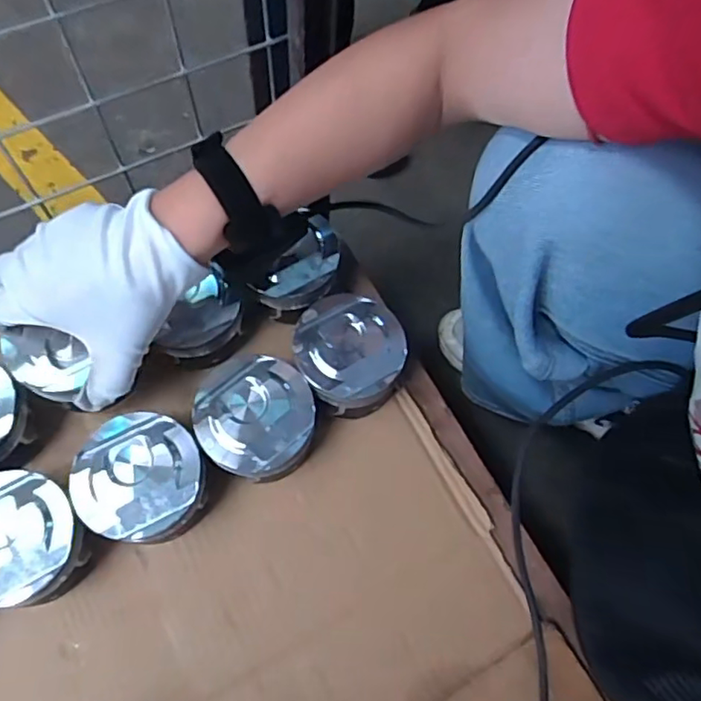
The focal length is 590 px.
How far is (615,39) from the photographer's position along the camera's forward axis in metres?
0.242

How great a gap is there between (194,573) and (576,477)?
1.433 feet

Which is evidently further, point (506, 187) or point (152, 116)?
point (152, 116)

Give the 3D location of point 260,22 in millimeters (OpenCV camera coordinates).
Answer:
(-58, -211, 382)

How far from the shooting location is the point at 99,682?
400mm

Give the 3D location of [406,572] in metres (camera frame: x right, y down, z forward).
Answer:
(0.042, 0.166, 0.441)

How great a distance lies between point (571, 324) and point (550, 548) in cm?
37.2

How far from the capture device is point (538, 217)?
304 mm

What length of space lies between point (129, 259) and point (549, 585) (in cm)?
37.5

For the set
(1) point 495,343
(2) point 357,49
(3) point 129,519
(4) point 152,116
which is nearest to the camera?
(2) point 357,49

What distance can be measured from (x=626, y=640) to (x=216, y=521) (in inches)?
10.97

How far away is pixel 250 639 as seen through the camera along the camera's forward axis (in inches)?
16.33

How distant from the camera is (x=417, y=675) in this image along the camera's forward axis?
1.335ft

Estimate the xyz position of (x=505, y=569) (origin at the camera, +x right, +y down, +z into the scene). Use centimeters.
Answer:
(11.4, 16.1, 43.4)

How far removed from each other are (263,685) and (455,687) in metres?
0.131

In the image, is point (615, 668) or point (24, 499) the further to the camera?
point (24, 499)

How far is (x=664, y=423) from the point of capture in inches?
13.76

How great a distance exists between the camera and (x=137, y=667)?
40.3cm

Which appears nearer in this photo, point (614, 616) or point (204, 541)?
point (614, 616)

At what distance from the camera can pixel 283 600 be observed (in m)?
0.428

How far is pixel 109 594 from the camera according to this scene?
1.367ft

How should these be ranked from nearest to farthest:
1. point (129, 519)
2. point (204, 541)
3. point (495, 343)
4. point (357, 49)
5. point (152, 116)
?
point (357, 49)
point (129, 519)
point (204, 541)
point (495, 343)
point (152, 116)

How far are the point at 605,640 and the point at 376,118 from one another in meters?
0.316
